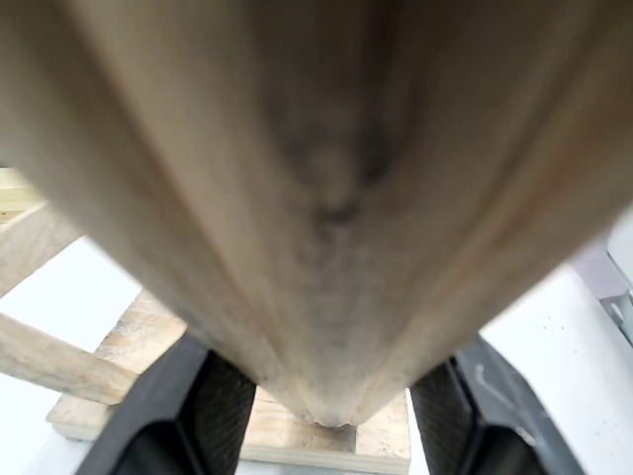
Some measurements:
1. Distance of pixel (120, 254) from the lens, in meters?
0.043
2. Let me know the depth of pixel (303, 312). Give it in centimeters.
5.4
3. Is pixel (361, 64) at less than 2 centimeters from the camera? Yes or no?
no
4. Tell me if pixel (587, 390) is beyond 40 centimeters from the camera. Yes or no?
no
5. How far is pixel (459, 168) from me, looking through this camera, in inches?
1.4
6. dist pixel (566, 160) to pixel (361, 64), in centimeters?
2.5
